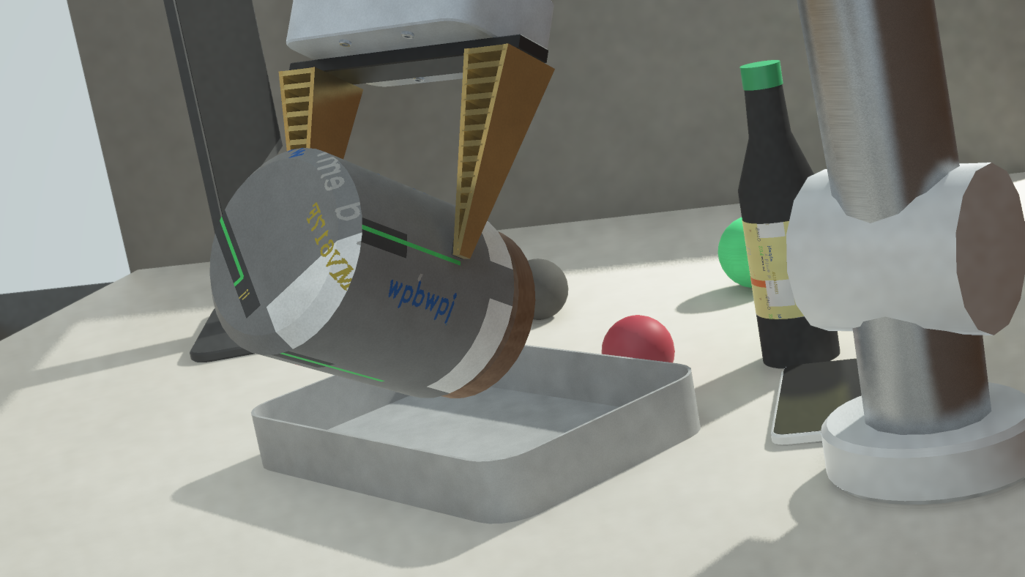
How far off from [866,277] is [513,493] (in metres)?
0.265

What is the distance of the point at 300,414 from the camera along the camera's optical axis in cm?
133.0

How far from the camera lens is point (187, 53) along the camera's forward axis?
1429 millimetres

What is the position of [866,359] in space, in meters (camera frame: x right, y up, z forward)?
(0.213, -0.043, 1.024)

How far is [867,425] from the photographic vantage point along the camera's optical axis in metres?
1.043

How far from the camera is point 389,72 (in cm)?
69.1

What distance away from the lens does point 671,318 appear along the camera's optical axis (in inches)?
59.25

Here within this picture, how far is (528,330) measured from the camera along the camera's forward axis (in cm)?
68.6

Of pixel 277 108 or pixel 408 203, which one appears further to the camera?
pixel 277 108

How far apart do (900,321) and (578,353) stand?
34.4 cm

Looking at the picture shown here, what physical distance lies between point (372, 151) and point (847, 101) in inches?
45.26

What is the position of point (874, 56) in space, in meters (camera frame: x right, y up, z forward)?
(0.203, 0.130, 0.951)

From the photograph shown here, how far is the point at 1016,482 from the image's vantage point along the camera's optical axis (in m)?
1.005

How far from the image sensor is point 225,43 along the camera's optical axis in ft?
5.451

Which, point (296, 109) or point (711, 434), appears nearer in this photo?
point (296, 109)

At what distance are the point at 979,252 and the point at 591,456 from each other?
29.3cm
